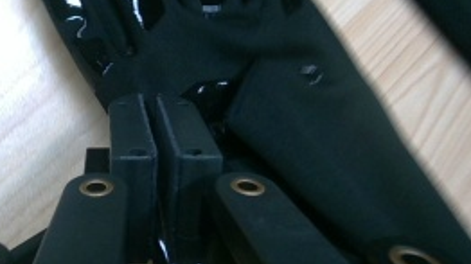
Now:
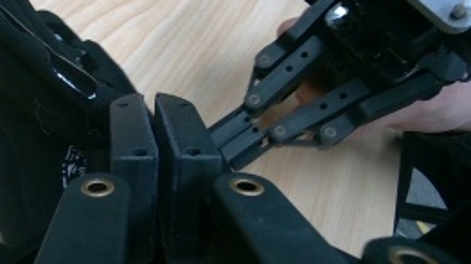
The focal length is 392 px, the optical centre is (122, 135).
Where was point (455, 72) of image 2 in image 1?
out of view
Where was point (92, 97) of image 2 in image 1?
moved
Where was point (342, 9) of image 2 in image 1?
out of view
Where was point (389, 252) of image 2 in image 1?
on the gripper
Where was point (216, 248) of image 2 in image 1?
on the gripper
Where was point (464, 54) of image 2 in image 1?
out of view
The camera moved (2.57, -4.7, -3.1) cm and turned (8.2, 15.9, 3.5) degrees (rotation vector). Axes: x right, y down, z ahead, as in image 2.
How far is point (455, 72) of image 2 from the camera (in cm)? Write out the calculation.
Match in image 1: out of view, so can't triangulate
Estimated depth ≈ 17.3 cm
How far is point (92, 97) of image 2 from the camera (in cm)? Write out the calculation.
Match in image 1: it moved, so can't triangulate
Estimated depth ≈ 12.5 cm
